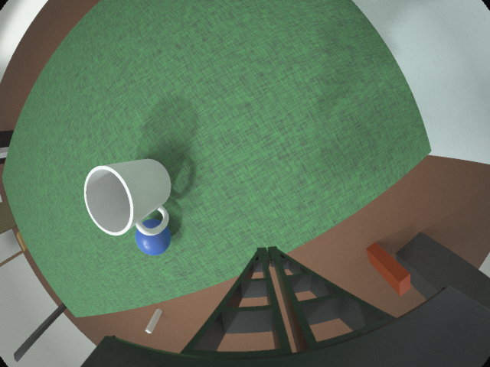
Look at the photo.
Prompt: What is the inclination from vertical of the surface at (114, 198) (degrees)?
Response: 1

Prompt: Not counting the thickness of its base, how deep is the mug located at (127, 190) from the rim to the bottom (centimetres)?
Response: 11.4

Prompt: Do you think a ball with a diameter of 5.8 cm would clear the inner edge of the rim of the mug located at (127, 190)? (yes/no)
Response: Yes.

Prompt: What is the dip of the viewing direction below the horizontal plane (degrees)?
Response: 79

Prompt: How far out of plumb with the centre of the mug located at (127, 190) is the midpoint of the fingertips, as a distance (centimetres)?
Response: 20.2

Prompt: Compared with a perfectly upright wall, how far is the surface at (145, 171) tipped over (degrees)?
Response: 1

